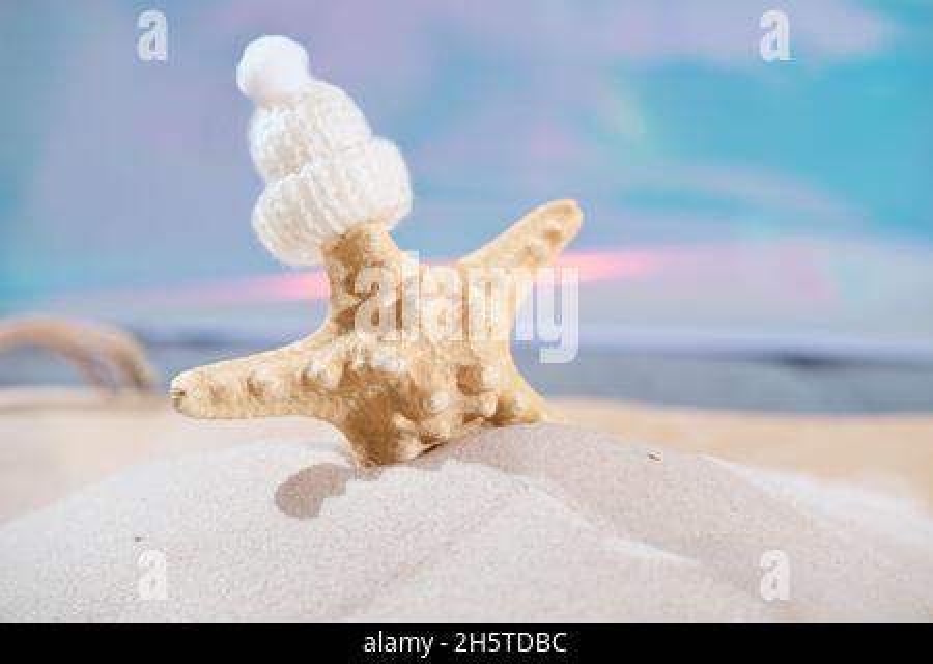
Give me a length estimate for the starfish @ (x=399, y=343).
I make the starfish @ (x=399, y=343) about 101 millimetres.

Depth to the white knit hat, please.
Depth: 381 millimetres.

How long is the white knit hat in actual size?
close to 48 millimetres

From the camera, how far is the starfish @ (x=399, y=343)?
About 382 millimetres.

